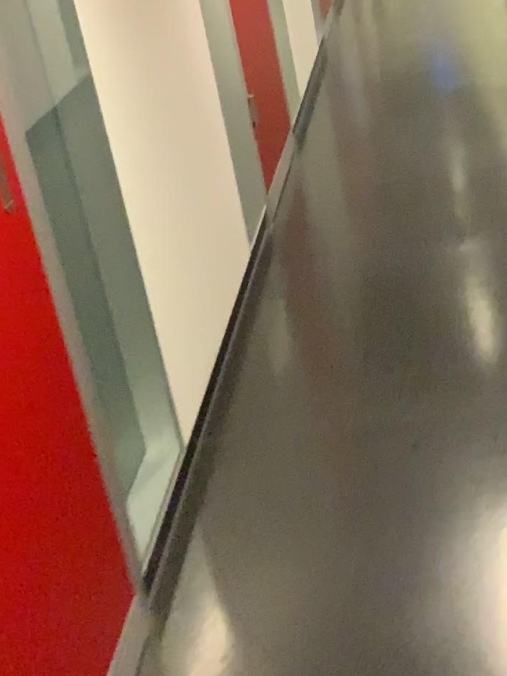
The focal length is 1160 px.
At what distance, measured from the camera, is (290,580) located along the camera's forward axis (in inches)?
92.9

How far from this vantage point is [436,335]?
3225mm

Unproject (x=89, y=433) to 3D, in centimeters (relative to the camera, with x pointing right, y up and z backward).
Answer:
(-33, -19, -236)

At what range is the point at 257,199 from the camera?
435cm

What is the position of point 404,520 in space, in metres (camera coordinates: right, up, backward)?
(0.32, -0.38, -2.46)

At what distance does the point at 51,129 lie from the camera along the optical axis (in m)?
2.36

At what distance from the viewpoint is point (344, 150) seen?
4.93 metres

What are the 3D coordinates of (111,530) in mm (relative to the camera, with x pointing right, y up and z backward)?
(-263, -357, -2210)

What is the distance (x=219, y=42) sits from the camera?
3.70m

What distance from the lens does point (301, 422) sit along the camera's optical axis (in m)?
2.93

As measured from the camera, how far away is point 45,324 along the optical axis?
199 cm

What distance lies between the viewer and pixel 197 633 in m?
2.27
